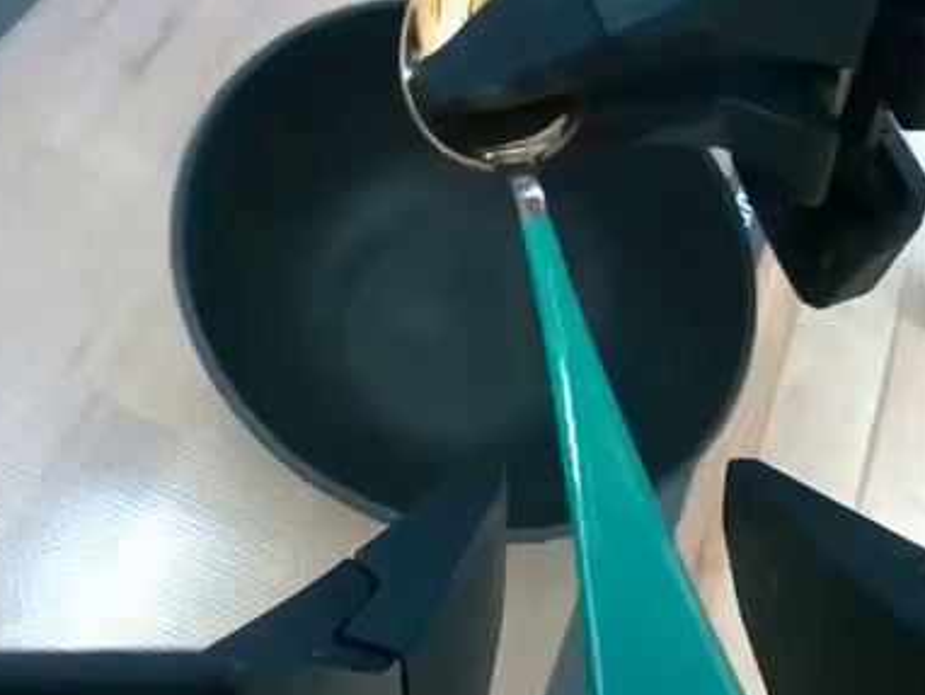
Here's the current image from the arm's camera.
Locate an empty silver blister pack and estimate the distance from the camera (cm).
not in the image

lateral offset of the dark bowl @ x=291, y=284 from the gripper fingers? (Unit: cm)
left 8.6

